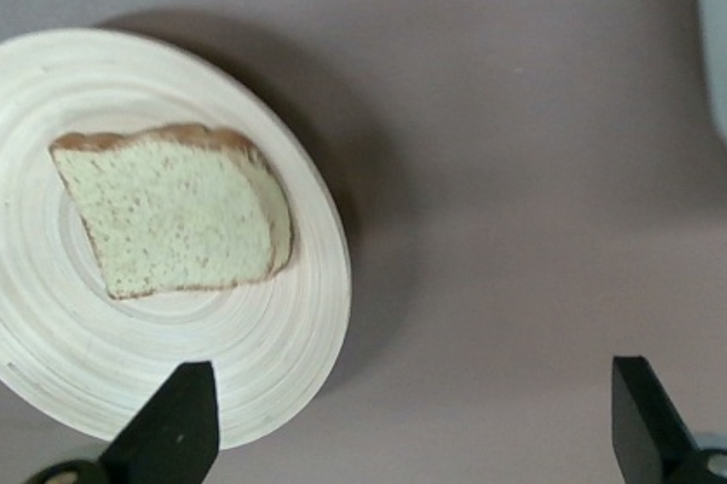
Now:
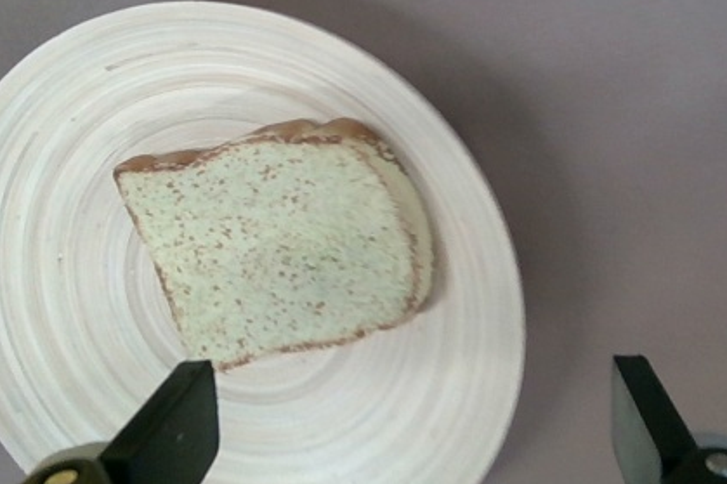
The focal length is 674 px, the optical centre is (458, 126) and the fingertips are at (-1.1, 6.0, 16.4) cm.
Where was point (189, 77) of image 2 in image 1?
[109, 82]
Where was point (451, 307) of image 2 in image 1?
[303, 270]
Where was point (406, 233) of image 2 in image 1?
[267, 219]
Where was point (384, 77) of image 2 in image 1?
[252, 105]
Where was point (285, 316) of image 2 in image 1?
[180, 265]
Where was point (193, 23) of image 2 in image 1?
[110, 46]
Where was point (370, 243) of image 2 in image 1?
[241, 223]
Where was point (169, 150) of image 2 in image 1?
[94, 131]
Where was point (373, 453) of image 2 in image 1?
[245, 367]
